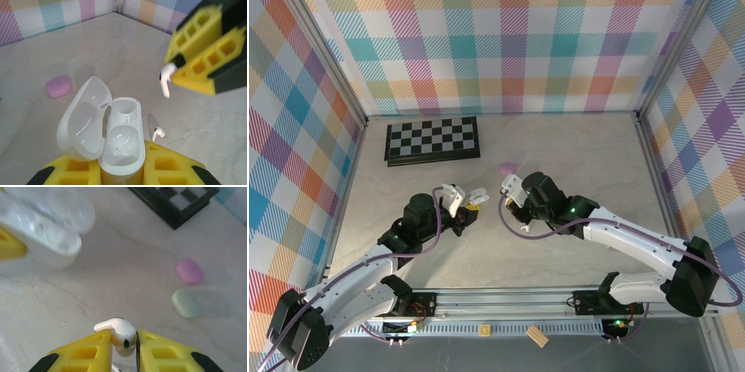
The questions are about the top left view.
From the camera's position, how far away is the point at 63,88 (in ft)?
1.114

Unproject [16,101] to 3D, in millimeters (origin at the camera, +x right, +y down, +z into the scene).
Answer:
(-227, 19, 325)

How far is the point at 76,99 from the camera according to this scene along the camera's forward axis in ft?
0.237

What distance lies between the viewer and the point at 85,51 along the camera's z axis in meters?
0.494

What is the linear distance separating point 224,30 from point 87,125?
5.50 inches

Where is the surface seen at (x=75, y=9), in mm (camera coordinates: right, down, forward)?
(-193, -351, 633)

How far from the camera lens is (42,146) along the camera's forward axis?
0.265 metres

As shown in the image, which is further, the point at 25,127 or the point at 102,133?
the point at 25,127

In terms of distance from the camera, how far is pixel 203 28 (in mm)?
126

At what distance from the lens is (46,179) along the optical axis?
55 mm

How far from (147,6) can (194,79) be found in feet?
2.450

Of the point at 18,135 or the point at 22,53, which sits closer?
the point at 18,135

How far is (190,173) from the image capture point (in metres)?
0.057

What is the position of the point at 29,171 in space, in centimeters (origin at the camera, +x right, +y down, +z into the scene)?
(-14.5, 12.3, 23.6)

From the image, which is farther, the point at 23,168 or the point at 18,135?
the point at 18,135

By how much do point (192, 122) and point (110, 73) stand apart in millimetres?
244

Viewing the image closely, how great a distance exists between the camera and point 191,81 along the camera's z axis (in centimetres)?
12.8

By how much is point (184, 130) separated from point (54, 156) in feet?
0.842

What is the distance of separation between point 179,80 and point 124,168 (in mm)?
101

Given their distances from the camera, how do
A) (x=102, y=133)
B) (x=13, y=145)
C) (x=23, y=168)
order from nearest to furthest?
(x=102, y=133), (x=23, y=168), (x=13, y=145)

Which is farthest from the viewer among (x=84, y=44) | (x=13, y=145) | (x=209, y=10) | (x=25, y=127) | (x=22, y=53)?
(x=84, y=44)

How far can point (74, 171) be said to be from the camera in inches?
2.28

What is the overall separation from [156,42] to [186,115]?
0.348m
